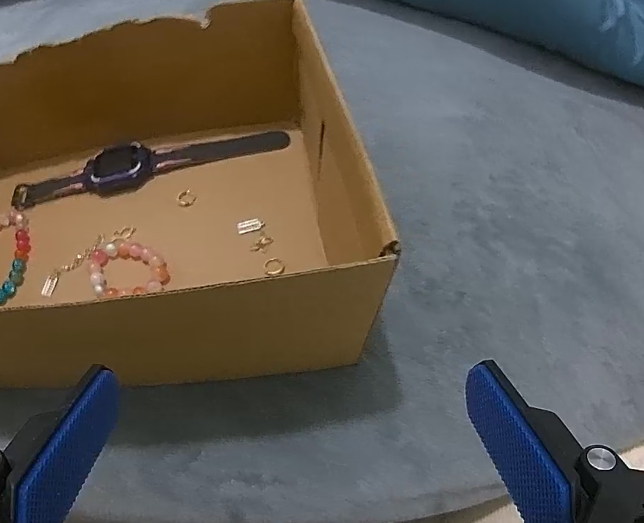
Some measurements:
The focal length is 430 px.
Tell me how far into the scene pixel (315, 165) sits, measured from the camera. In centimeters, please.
27.9 cm

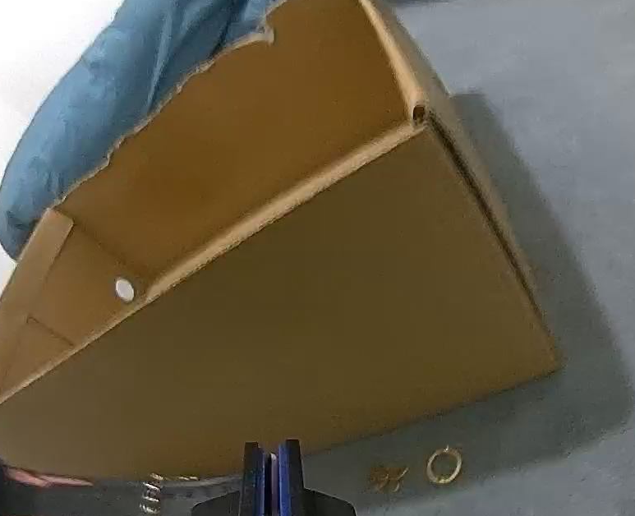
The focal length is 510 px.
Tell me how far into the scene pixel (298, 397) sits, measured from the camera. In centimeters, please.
17.0 cm

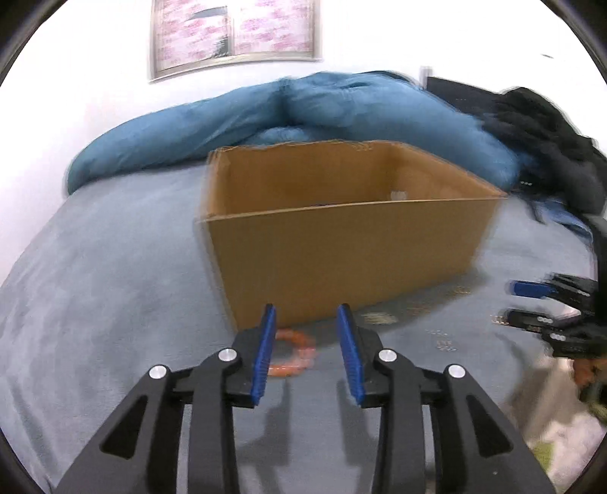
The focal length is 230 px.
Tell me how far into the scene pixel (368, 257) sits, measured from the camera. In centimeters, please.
17.3 cm

